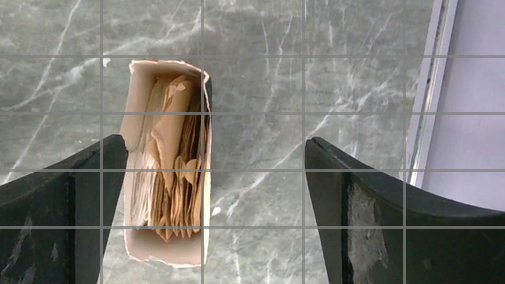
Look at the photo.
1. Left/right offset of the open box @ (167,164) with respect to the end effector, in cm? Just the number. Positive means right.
-4.1
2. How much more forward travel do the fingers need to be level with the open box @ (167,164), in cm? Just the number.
4.1
